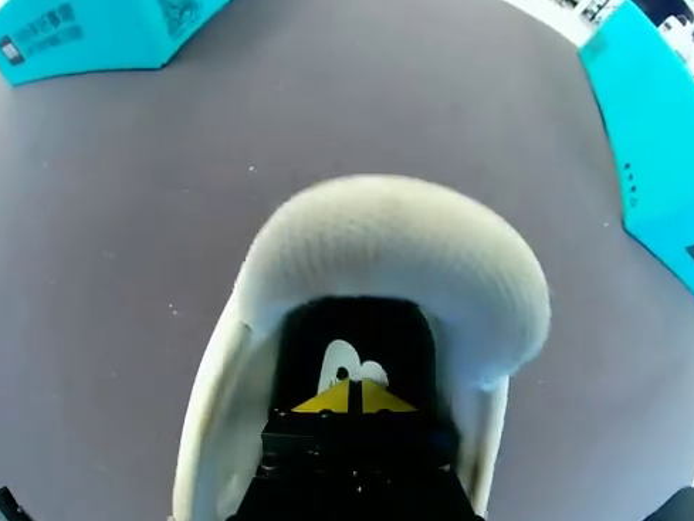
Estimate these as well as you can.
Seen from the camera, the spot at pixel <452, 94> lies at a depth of 7 inches.
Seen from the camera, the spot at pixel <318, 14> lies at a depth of 7 inches.
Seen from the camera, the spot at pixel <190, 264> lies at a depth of 5 inches.
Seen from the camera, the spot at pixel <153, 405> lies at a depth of 5 inches.
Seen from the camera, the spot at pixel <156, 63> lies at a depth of 6 inches.
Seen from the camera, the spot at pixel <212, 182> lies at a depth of 6 inches.
